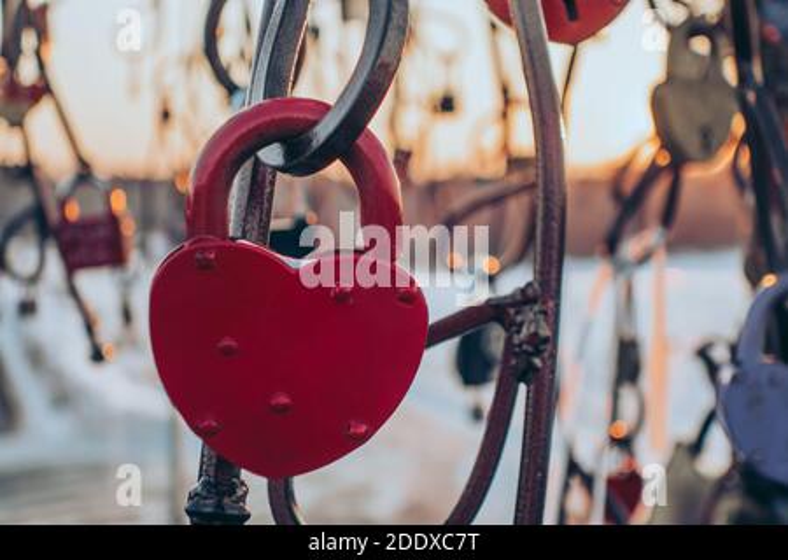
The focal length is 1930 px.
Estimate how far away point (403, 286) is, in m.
0.610
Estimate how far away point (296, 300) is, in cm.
60.1
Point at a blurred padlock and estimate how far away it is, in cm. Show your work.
Location: (694, 95)
Edges: (692, 161), (697, 18)
Size in the image = √((697 − 692)² + (161 − 18)²) = 143 px
Physical size ≈ 7.8 cm
Depth = focal length × physical size / size in the image = 1930 × 7.8 / 143 = 105.3 cm
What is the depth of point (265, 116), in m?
0.601
